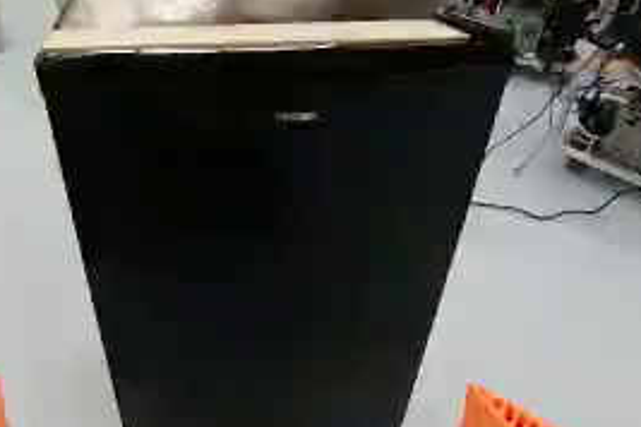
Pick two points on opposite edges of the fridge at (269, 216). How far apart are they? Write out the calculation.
Physical span ≈ 45.7 cm
Opposite edges: (74, 227), (470, 205)
Apparent span = √((470 - 74)² + (227 - 205)²) = 397 px
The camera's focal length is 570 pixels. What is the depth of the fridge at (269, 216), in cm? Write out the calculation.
Depth = focal length × physical span / apparent span = 570 × 45.7 / 397 = 65.6 cm
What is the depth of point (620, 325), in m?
1.354
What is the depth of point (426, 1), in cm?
66.6
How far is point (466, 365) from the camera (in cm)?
126.6
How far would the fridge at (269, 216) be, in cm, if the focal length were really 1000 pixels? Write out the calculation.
Depth = focal length × physical span / apparent span = 1000 × 45.7 / 397 = 115.1 cm
